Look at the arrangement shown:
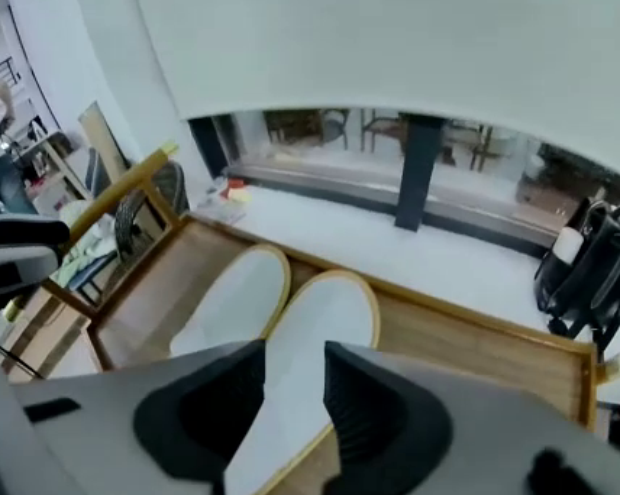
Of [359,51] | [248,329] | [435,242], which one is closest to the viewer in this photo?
[248,329]

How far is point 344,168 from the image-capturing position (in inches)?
34.16

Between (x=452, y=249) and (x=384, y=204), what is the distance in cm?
25.8

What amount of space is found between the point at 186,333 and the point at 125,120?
853 mm

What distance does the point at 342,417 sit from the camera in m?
0.09

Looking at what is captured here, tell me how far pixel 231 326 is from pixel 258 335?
38 mm

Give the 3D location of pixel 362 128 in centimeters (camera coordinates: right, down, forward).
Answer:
(20.9, -45.7, 76.9)

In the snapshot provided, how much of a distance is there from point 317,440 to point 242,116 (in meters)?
1.26

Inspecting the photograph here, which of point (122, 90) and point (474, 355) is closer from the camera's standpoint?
point (474, 355)

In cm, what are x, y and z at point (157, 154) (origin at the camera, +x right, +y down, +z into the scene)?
(-26.0, -15.9, 30.6)

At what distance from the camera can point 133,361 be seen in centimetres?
22.5

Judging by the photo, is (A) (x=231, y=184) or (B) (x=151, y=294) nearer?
(B) (x=151, y=294)

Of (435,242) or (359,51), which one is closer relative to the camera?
(359,51)

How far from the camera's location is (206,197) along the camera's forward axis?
0.96 meters

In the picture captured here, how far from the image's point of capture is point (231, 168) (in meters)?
1.02

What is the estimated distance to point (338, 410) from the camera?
0.10 m

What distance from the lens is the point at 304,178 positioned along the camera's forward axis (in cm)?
86.7

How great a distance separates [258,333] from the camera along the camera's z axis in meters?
0.23

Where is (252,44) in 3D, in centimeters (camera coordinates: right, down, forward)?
(-13.6, -51.1, 41.3)

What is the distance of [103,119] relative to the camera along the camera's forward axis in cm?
69.3

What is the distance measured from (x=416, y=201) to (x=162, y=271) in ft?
2.08

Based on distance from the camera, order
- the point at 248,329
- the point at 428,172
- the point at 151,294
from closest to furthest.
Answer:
the point at 248,329, the point at 151,294, the point at 428,172

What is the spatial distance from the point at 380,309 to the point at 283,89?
0.55 meters
